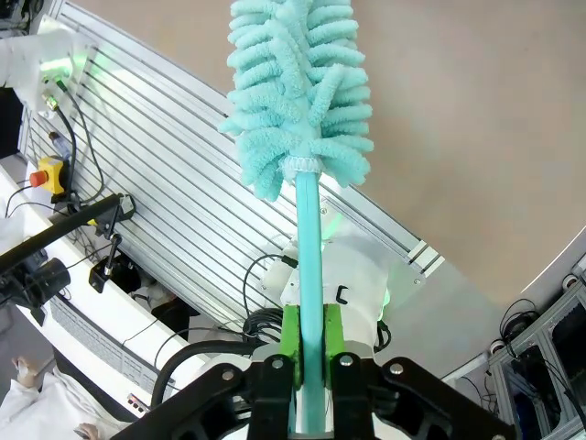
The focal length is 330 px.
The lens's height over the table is 52.0 cm.
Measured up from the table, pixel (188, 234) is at 0.0 cm.
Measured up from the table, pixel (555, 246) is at 13.7 cm.
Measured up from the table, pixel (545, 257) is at 13.7 cm.
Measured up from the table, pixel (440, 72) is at 14.0 cm.
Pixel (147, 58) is 0.0 cm above the table.
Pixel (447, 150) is 13.9 cm above the table.
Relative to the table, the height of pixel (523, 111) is 13.9 cm.
